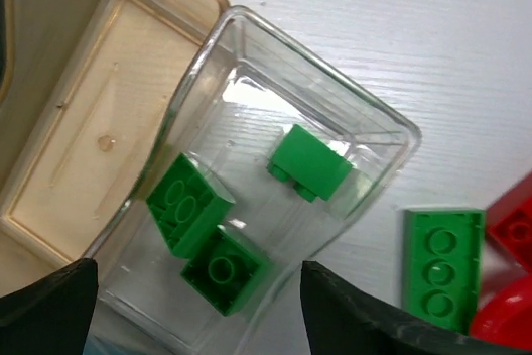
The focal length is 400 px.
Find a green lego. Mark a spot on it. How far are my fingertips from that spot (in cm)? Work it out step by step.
Where the fingertips would meet: at (196, 269), depth ≈ 14.9 cm
Green lego: at (302, 159), depth ≈ 16.9 cm
Forward = object depth - fingertip depth = 16.9 - 14.9 = 2.0 cm
Right of the fingertips ≈ 4.5 cm
Down from the fingertips ≈ -4.4 cm
Total distance = √(forward² + right² + down²) = √(2.0² + 4.5² + (-4.4)²) = 6.6 cm
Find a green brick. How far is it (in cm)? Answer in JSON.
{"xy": [188, 203], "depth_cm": 17.2}
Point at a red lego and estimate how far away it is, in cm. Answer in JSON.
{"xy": [515, 215], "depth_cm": 17.5}
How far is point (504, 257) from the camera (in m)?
0.195
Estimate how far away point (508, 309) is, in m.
0.175
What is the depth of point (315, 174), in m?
0.170
